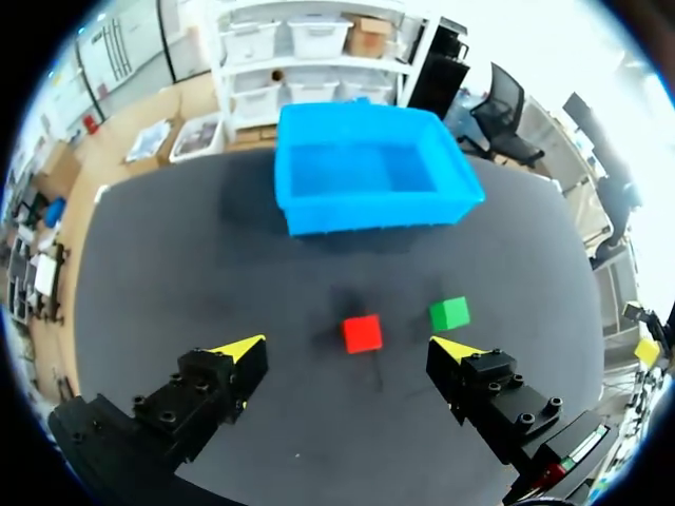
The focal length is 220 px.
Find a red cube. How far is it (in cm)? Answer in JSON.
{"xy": [361, 333], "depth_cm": 18.8}
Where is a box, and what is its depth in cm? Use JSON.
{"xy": [369, 177], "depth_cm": 29.0}
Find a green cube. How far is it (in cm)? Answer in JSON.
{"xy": [450, 312], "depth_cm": 20.8}
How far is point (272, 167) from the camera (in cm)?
27.8
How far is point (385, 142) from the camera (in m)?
0.316
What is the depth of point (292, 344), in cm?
20.2
